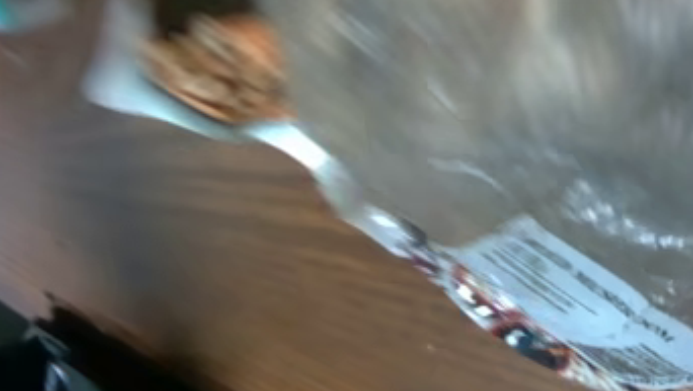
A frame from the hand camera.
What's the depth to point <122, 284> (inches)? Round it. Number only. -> 14
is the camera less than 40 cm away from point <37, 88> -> yes
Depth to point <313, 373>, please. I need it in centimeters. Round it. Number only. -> 27
